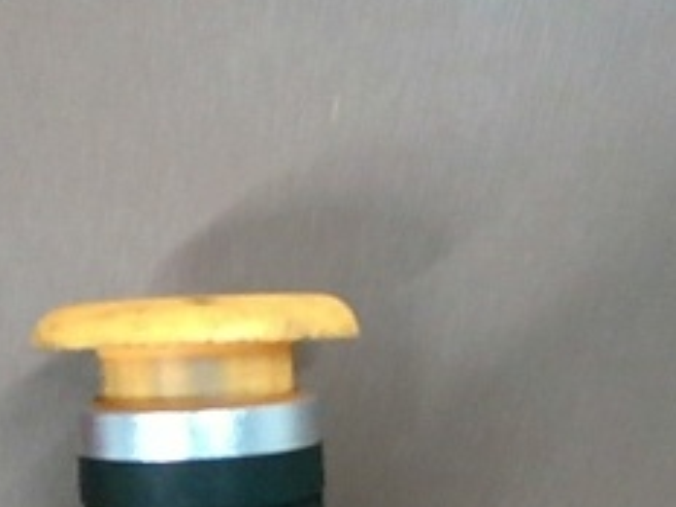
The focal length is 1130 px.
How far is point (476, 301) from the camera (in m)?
0.16
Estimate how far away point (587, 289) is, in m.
0.16
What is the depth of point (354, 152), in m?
0.16
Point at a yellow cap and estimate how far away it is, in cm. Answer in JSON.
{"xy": [205, 351], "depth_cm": 12.1}
